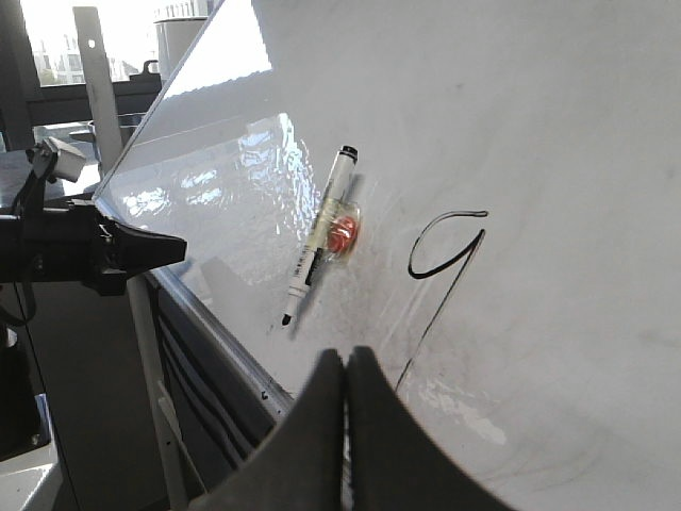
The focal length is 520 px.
The picture puts point (497, 295) at a depth of 27.9cm.
Point (335, 137) appears at a camera distance of 45.7cm.
distance from point (89, 457) to point (565, 360) is roughly 113.6cm
Between point (108, 378) and point (335, 137), the distance is 86.3cm.
Measured from the camera, the farther of point (108, 378) and point (262, 419) is point (108, 378).
Measured in 3D, the distance from point (262, 419) to point (497, 295) is 18.6cm.
Relative to the camera, point (89, 457) sits at a depth of 109.8cm.
